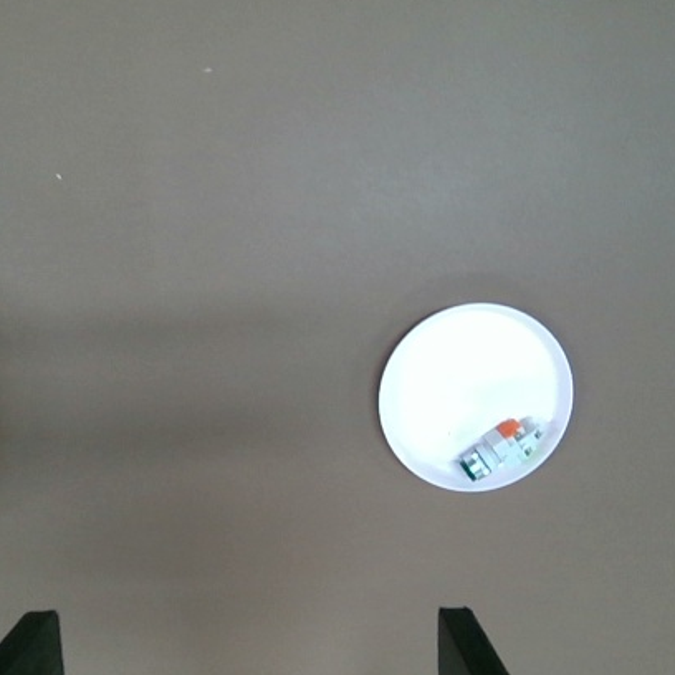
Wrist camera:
- Not the length, the width: how wide is the small white plate, in centimeters?
- approx. 18.4 centimeters
